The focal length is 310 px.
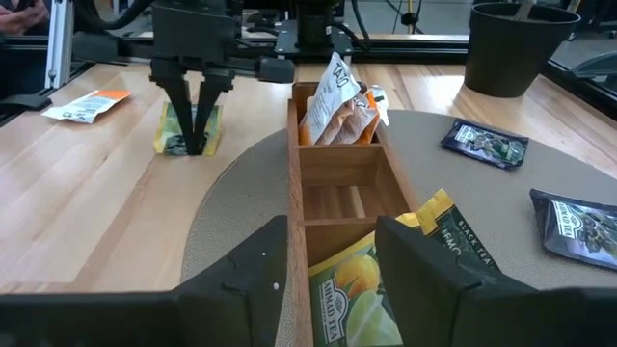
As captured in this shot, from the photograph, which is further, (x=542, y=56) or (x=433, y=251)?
(x=542, y=56)

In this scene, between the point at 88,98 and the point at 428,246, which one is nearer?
the point at 428,246

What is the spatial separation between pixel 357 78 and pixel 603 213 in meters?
0.33

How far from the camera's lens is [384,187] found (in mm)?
233

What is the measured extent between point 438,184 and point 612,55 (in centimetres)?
37.7

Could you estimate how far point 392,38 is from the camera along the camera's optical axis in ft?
1.97

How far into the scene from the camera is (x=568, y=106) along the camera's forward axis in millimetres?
405

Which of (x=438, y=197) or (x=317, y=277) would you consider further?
(x=317, y=277)

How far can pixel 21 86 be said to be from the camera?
445mm

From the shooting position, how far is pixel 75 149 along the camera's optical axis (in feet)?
1.05

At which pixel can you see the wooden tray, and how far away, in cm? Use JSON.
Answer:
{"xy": [339, 178], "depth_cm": 25.6}

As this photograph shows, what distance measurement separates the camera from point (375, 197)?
25.1 cm

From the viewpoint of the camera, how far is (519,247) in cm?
22.6

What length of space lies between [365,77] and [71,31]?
443mm

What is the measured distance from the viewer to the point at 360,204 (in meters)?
0.25

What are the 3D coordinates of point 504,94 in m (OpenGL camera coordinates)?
(0.270, 0.110, -0.421)

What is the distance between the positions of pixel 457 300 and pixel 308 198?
0.641ft

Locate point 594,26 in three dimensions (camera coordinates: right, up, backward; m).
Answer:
(3.092, 1.601, -3.333)
